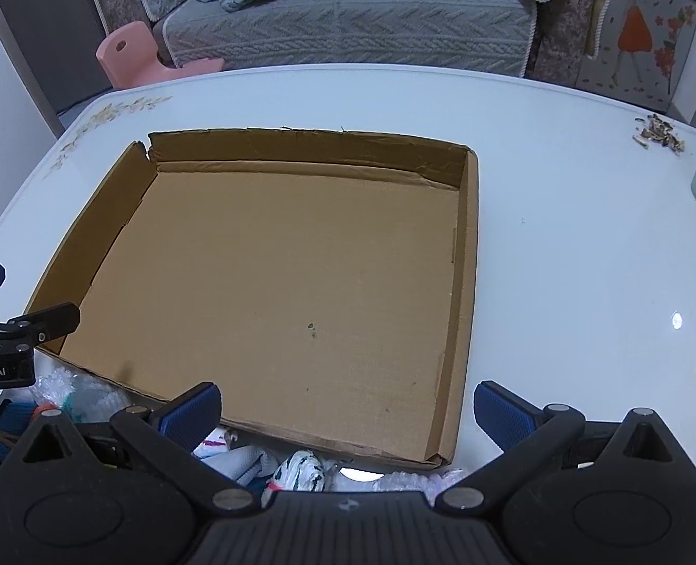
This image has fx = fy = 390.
### What's the distance from my viewpoint to pixel [68, 115]? Round it.
About 138 centimeters.

### Depth reading at pixel [75, 34]? Round it.
About 106 centimeters.

### If you measured from the camera, would pixel [570, 39] or pixel [559, 434] be closer?
Pixel [559, 434].

### Depth of pixel [158, 12] from the viewer? Round it.
About 84 centimeters.

### Estimate depth: pixel [453, 187]. Round it.
About 32 centimeters.

